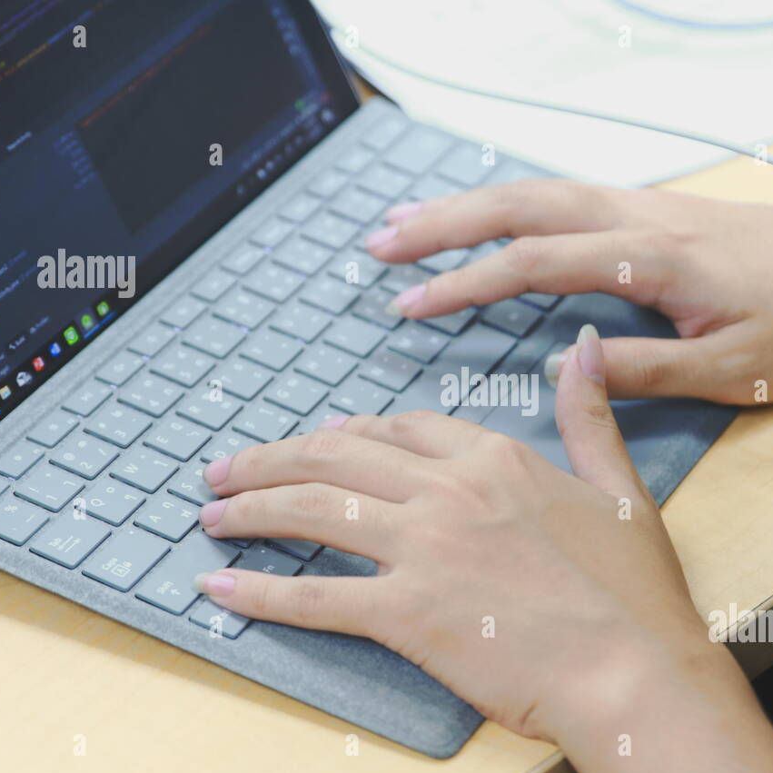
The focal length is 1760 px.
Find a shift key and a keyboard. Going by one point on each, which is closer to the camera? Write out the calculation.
Shift key: at (183, 572), depth ≈ 50.6 cm
Keyboard: at (250, 380), depth ≈ 55.8 cm
Comparison: 50.6 < 55.8
Closer to the camera: shift key
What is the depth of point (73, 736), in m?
0.486
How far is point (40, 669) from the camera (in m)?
0.501
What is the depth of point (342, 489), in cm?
51.6
